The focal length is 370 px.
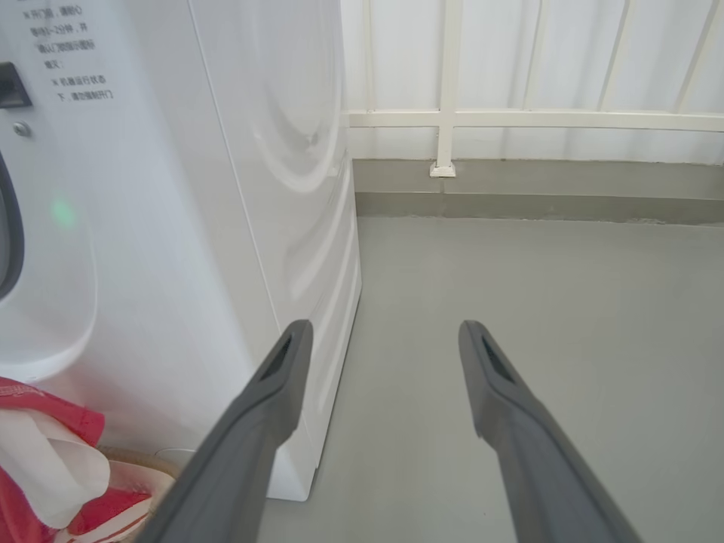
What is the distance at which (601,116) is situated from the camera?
0.981 meters

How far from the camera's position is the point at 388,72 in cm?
109.6

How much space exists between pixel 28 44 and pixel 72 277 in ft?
0.537

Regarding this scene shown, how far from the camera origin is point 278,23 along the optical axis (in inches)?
12.20

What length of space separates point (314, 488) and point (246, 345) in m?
0.297

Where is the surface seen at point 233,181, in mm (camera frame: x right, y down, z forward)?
(-82, -57, 244)

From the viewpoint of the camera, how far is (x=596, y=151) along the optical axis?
45.65 inches

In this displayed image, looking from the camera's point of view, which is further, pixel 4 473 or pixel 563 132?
pixel 563 132

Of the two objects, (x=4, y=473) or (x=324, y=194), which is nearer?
(x=4, y=473)

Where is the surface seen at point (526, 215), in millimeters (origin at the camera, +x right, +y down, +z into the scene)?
(455, -154, 1022)

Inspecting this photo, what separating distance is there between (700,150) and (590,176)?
1.247 ft

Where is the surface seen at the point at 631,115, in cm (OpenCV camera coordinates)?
(70.7, -41.0, 96.4)

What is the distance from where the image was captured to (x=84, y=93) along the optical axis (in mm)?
176

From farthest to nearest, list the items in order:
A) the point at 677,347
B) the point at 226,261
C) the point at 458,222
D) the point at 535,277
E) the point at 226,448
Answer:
the point at 458,222 > the point at 535,277 > the point at 677,347 > the point at 226,261 > the point at 226,448

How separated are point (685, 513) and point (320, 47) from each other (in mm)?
689

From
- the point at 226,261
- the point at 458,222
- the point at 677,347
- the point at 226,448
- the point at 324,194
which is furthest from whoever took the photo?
the point at 458,222

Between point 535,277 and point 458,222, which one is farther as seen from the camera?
point 458,222

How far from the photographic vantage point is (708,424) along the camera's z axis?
1.578ft

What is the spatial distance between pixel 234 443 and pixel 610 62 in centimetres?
125.1

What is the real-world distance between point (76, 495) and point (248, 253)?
230 millimetres

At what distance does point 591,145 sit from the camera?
3.792 feet

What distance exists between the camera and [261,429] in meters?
0.068

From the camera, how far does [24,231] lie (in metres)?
0.258
